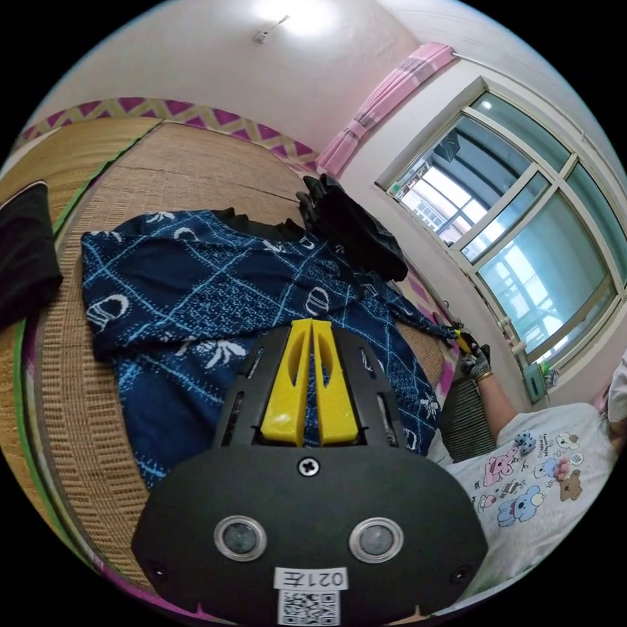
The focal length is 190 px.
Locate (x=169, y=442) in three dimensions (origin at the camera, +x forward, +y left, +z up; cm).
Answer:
(10.2, 11.0, -9.7)

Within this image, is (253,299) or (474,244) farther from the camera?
(474,244)

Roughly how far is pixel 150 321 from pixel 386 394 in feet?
0.64

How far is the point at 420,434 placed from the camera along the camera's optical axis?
258 mm

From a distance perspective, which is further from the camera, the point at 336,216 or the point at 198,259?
the point at 336,216

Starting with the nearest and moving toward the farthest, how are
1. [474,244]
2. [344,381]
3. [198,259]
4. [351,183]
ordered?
[344,381], [198,259], [474,244], [351,183]

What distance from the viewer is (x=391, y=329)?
37.8 centimetres

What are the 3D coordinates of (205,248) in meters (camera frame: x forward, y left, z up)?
(0.235, 0.150, 0.091)

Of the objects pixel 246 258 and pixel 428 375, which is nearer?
pixel 246 258

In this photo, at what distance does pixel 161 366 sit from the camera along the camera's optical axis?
0.13 meters

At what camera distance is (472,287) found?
0.86m

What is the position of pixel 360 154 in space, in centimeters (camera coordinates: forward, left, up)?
(118.0, -36.3, 124.7)

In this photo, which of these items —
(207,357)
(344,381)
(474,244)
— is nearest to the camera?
(344,381)

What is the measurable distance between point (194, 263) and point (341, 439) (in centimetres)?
24.6

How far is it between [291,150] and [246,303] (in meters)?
1.66

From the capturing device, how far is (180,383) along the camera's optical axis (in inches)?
5.22

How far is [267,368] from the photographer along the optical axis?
83 millimetres

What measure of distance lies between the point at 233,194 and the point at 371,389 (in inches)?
19.64

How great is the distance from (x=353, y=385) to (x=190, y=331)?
0.16 m

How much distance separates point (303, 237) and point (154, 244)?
29.4cm

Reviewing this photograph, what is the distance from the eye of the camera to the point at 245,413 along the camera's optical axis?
65 mm

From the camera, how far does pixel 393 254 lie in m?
0.49

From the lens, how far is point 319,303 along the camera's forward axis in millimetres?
302
